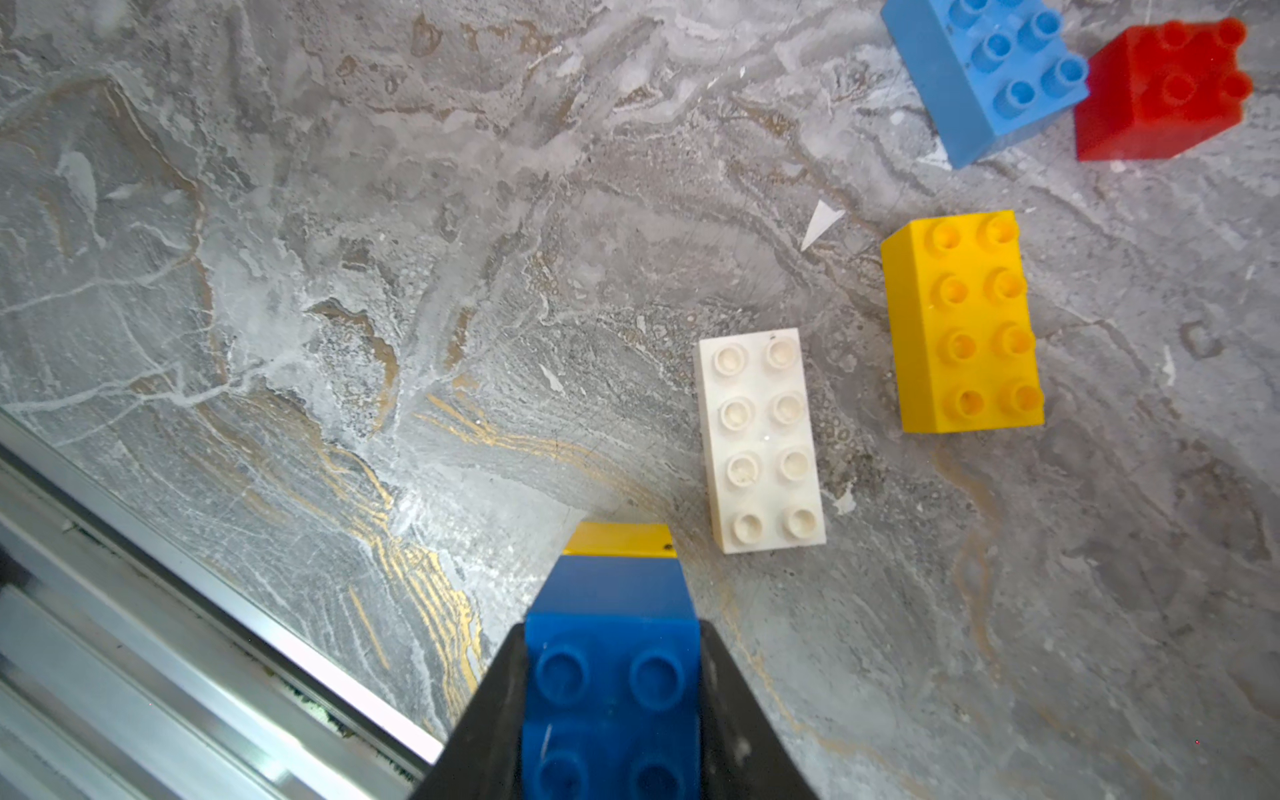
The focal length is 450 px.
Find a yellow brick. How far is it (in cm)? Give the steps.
Pixel: (953, 259)
Opposite edges: (949, 217), (974, 429)
Apparent size = sqrt((974 - 949)**2 + (429 - 217)**2) = 213 px
Real size ~ 6.3 cm
Distance = focal length * real size / apparent size = 450 * 6.3 / 213 = 13.3 cm
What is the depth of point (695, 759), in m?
0.077
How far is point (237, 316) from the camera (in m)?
0.176
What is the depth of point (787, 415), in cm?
14.1
